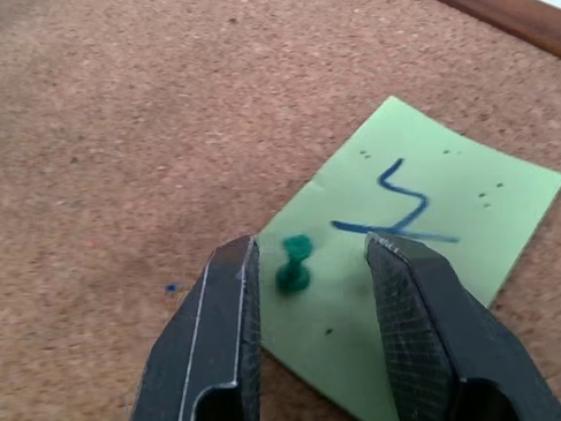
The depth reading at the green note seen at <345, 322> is 9.7 centimetres.
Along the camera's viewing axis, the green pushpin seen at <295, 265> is 10.4 centimetres out.
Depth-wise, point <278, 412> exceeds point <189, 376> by 3.0 centimetres.
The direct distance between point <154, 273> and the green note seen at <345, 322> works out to 4.7 centimetres.
